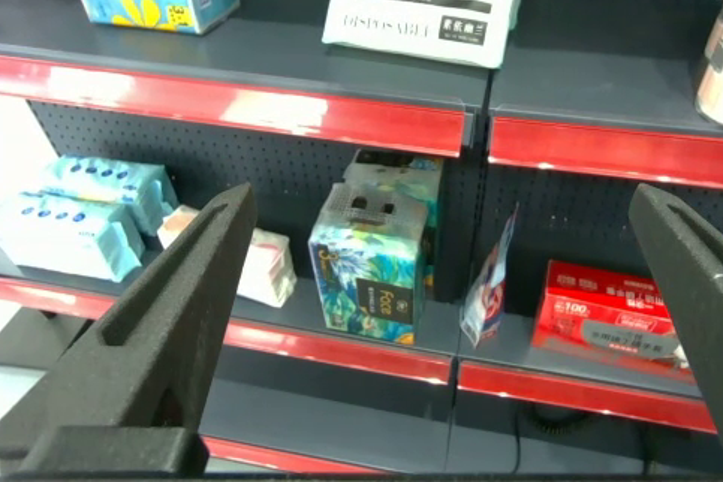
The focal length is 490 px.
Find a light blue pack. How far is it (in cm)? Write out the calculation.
Position in the image: (59, 234)
Opposite edges: (62, 271), (75, 200)
Size in pixels = sqrt((75 - 62)**2 + (271 - 200)**2) = 72 px
Physical size ~ 11.4 cm
Depth = focal length * physical size / size in pixels = 490 * 11.4 / 72 = 77.6 cm
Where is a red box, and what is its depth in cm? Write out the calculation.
Position in the image: (605, 312)
Opposite edges: (607, 348), (622, 274)
Size in pixels = sqrt((622 - 607)**2 + (348 - 274)**2) = 76 px
Physical size ~ 10.5 cm
Depth = focal length * physical size / size in pixels = 490 * 10.5 / 76 = 67.7 cm
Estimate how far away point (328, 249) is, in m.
0.59
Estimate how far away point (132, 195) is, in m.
0.79
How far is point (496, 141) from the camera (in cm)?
42.5
